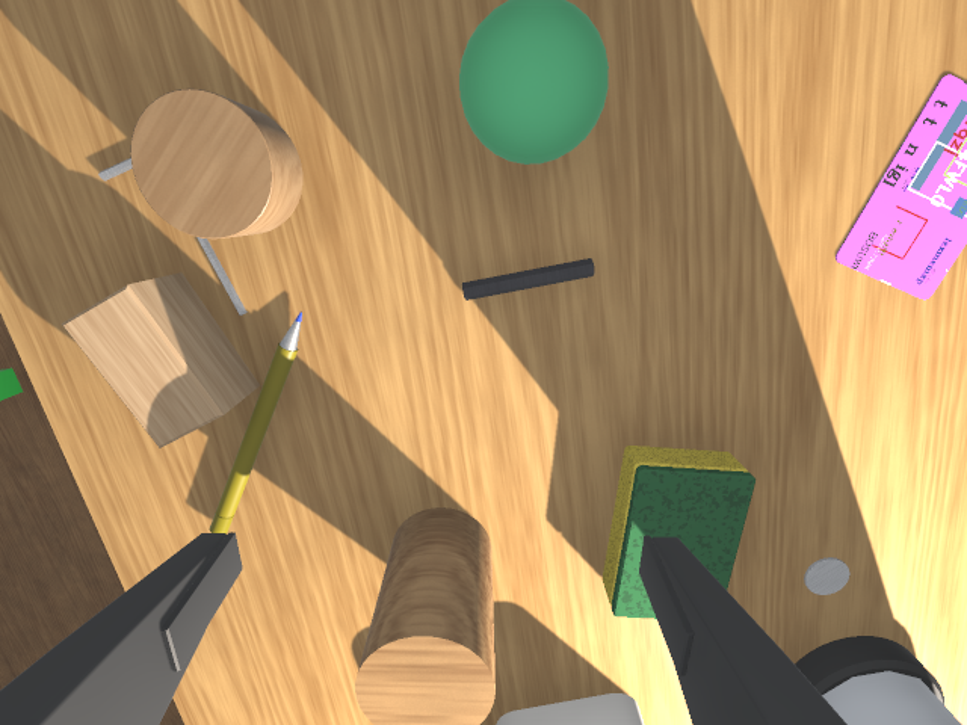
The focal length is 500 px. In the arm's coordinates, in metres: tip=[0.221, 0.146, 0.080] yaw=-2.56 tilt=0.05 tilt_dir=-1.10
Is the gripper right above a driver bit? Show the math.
Driver bit: pixel (528, 278)
Spot straight below the gripper: (463, 362)
Offset right in the image ≈ 0.030 m
Offset up in the image ≈ 0.044 m
Image right, in the arm's axes = (cos(yaw), sin(yaw)) = (cos(-2.56), sin(-2.56)) = (-0.836, -0.549)
Image up, in the arm's axes = (-sin(yaw), cos(yaw)) = (0.549, -0.836)
Move = offset right × image right + offset up × image up = 0.030 × (-0.836, -0.549) + 0.044 × (0.549, -0.836) = (-0.001, -0.053) m
Goal = tip + move = (0.221, 0.146) + (-0.001, -0.053) = (0.220, 0.093) m
Distance to move = √((-0.001)² + (-0.053)²) = 0.053 m
Lined up (within 0.02 m)? 0.053 ≥ 0.02, so no
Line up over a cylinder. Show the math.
Cylinder: pixel (432, 626)
Spot straight below the gripper: (463, 362)
Offset right in the image ≈ -0.011 m
Offset up in the image ≈ -0.085 m
Image right, in the arm's axes = (cos(yaw), sin(yaw)) = (cos(-2.56), sin(-2.56)) = (-0.836, -0.549)
Image up, in the arm's axes = (-sin(yaw), cos(yaw)) = (0.549, -0.836)
Move = offset right × image right + offset up × image up = -0.011 × (-0.836, -0.549) + (-0.085) × (0.549, -0.836) = (-0.037, 0.077) m
Goal = tip + move = (0.221, 0.146) + (-0.037, 0.077) = (0.184, 0.223) m
Distance to move = √((-0.037)² + 0.077²) = 0.085 m
Lined up already (within 0.02 m)? 0.085 ≥ 0.02, so no
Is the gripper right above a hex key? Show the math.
Hex key: pixel (204, 243)
Spot straight below the gripper: (463, 362)
Offset right in the image ≈ -0.120 m
Offset up in the image ≈ 0.059 m
Image right, in the arm's axes = (cos(yaw), sin(yaw)) = (cos(-2.56), sin(-2.56)) = (-0.836, -0.549)
Image up, in the arm's axes = (-sin(yaw), cos(yaw)) = (0.549, -0.836)
Move = offset right × image right + offset up × image up = -0.120 × (-0.836, -0.549) + 0.059 × (0.549, -0.836) = (0.133, 0.017) m
Goal = tip + move = (0.221, 0.146) + (0.133, 0.017) = (0.354, 0.163) m
Distance to move = √(0.133² + 0.017²) = 0.134 m
Lined up (within 0.02 m)? 0.134 ≥ 0.02, so no
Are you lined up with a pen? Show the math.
Pen: pixel (257, 428)
Spot straight below the gripper: (463, 362)
Offset right in the image ≈ -0.105 m
Offset up in the image ≈ -0.033 m
Image right, in the arm's axes = (cos(yaw), sin(yaw)) = (cos(-2.56), sin(-2.56)) = (-0.836, -0.549)
Image up, in the arm's axes = (-sin(yaw), cos(yaw)) = (0.549, -0.836)
Move = offset right × image right + offset up × image up = -0.105 × (-0.836, -0.549) + (-0.033) × (0.549, -0.836) = (0.070, 0.085) m
Goal = tip + move = (0.221, 0.146) + (0.070, 0.085) = (0.291, 0.231) m
Distance to move = √(0.070² + 0.085²) = 0.110 m
Lined up (within 0.02 m)? 0.110 ≥ 0.02, so no
